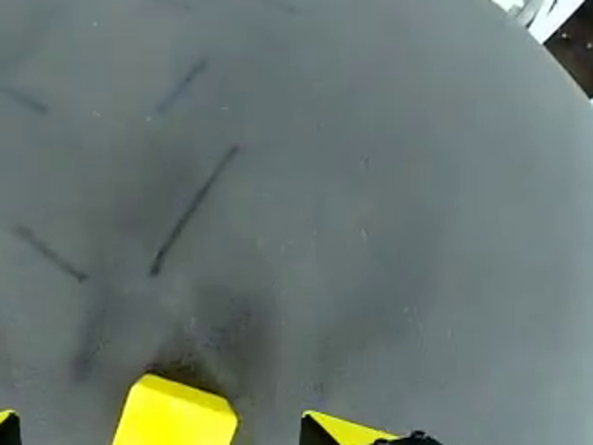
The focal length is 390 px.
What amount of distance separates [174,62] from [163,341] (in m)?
0.115

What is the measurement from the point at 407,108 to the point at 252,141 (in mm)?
80

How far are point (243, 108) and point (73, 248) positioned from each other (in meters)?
0.086

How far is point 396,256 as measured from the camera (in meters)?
0.150

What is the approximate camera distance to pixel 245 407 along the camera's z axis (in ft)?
0.389

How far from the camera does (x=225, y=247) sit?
0.133 meters

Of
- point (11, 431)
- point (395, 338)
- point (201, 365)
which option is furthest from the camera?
point (395, 338)

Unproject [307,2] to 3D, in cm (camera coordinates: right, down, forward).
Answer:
(1.5, -11.6, 18.3)

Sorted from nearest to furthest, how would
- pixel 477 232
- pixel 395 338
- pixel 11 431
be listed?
pixel 11 431 < pixel 395 338 < pixel 477 232

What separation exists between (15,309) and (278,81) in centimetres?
13.9

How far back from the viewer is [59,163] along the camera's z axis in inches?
4.94

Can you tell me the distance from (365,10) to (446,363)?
180 mm

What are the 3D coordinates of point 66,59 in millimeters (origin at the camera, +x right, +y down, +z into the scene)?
(-95, -78, 140)

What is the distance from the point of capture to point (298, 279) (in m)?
0.136

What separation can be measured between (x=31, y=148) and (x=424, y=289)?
0.543 feet

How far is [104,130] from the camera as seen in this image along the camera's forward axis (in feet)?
0.440

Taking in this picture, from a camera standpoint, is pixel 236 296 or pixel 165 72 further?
pixel 165 72

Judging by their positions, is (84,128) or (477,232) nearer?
(84,128)

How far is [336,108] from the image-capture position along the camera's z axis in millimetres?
164

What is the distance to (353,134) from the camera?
0.530 ft

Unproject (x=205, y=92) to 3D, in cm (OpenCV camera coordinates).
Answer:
(-3.4, -5.4, 15.0)

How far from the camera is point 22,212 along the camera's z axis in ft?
0.382

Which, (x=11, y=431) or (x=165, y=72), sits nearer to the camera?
(x=11, y=431)
